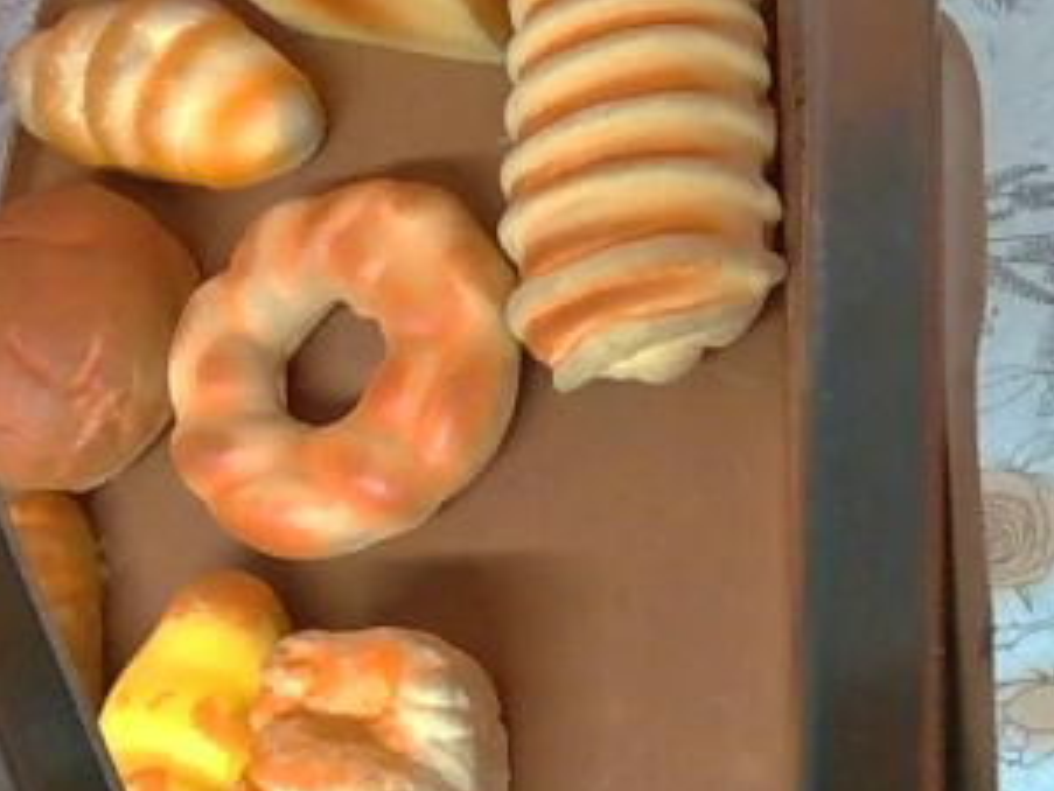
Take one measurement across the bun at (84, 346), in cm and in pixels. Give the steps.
Actual size ≈ 8.6 cm
Edges: (21, 201), (135, 460)
Size in pixels = √((135 - 21)² + (460 - 201)²) = 283 px
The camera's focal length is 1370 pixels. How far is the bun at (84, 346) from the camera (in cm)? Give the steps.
Depth = focal length × actual size / size in pixels = 1370 × 8.6 / 283 = 41.6 cm
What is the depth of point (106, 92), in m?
0.420
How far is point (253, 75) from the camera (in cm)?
40.2
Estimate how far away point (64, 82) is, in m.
0.434
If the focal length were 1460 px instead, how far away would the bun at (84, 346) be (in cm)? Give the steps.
Depth = focal length × actual size / size in pixels = 1460 × 8.6 / 283 = 44.4 cm
